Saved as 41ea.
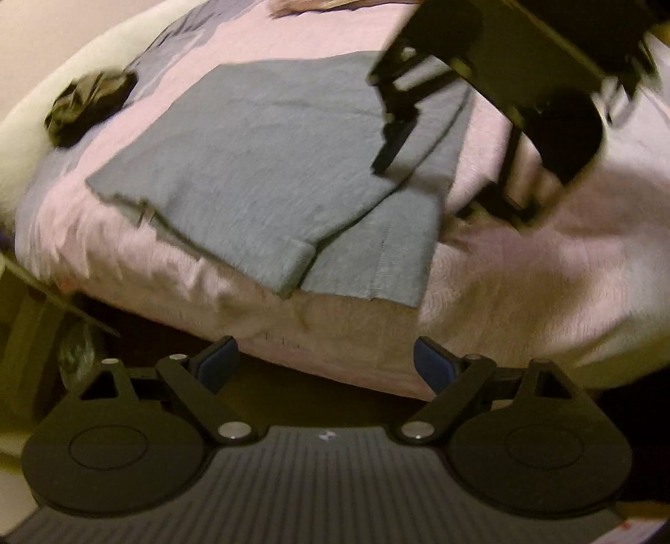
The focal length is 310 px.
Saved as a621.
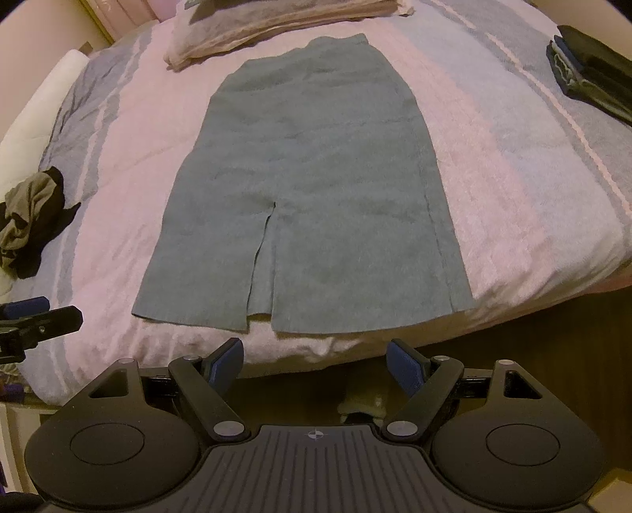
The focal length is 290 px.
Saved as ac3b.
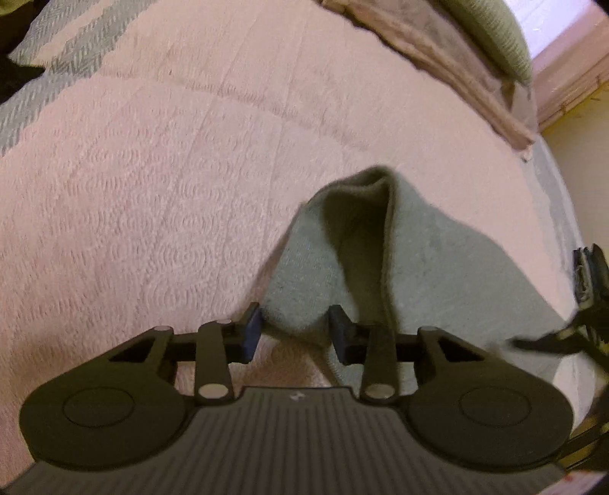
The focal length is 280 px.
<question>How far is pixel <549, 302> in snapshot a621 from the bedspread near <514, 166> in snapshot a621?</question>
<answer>Straight line: 21.2 cm.</answer>
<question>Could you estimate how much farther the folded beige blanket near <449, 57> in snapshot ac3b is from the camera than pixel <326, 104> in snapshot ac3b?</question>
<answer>by 19.3 cm</answer>
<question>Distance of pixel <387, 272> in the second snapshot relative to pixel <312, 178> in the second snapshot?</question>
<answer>16.8 cm or so.</answer>
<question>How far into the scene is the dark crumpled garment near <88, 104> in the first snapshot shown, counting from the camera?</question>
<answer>About 60.2 cm from the camera.</answer>
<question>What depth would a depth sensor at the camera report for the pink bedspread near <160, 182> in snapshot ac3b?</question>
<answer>14.7 cm or so.</answer>
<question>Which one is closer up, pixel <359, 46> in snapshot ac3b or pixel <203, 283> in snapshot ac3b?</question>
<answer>Pixel <203, 283> in snapshot ac3b is closest.</answer>
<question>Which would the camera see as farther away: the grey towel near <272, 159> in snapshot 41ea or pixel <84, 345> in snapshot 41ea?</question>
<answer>Probably pixel <84, 345> in snapshot 41ea.</answer>
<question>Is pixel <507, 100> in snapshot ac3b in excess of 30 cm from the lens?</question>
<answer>yep</answer>
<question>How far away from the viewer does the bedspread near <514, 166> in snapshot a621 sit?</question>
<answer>36.0 cm or so.</answer>
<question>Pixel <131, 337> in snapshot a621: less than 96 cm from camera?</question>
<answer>yep</answer>
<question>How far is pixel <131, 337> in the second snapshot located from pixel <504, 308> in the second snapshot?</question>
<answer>Straight line: 54.3 cm.</answer>
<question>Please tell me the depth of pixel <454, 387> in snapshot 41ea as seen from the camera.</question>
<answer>Approximately 7.6 cm.</answer>
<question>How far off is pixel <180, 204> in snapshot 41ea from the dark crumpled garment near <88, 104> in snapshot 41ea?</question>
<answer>About 78.2 cm.</answer>
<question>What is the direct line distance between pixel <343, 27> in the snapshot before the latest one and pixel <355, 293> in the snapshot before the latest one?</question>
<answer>It's about 69.6 cm.</answer>
